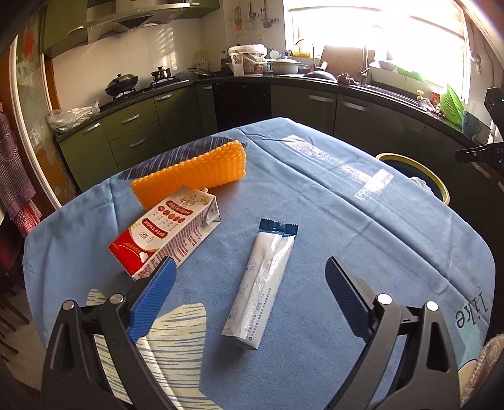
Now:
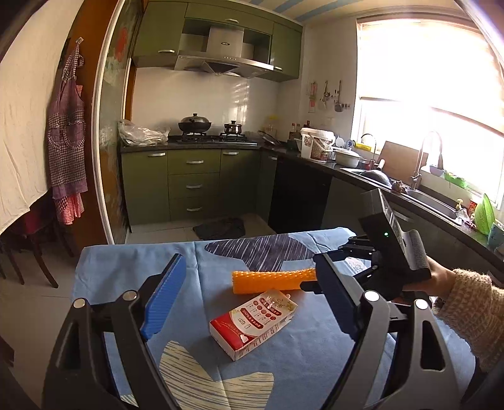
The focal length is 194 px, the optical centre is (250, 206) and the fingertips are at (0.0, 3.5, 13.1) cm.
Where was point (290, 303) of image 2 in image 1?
[204, 196]
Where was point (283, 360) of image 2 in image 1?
[214, 280]
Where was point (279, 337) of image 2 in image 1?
[206, 248]
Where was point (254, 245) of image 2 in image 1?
[170, 155]
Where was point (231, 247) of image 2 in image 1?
[145, 166]
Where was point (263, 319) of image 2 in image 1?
[169, 226]
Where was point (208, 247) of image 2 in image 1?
[122, 175]
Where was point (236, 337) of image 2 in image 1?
[135, 257]
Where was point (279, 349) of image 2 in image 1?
[208, 265]
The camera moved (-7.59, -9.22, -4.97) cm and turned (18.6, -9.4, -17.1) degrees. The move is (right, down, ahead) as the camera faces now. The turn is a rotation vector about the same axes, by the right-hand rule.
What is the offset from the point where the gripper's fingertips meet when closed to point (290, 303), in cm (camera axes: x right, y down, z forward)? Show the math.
Same point in image 1: (204, 196)
Lens distortion: too large to triangulate
Estimated depth ≈ 24.7 cm
Right of the camera ≈ 5.7 cm
Down from the camera ≈ 13.8 cm
From the fingertips = (right, down, depth) - fingertips = (5.7, 13.8, 24.7) - (0.0, 3.5, 13.1) = (5.7, 10.3, 11.6) cm
Is that point where the fingertips would close? no
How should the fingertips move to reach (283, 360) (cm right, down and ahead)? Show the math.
Same point in image 1: (214, 280)
Lens distortion: too large to triangulate
Estimated depth ≈ 19.0 cm
Right of the camera ≈ 4.3 cm
Down from the camera ≈ 20.0 cm
From the fingertips = (right, down, depth) - fingertips = (4.3, 20.0, 19.0) - (0.0, 3.5, 13.1) = (4.3, 16.5, 5.9) cm
Is that point where the fingertips would close? no
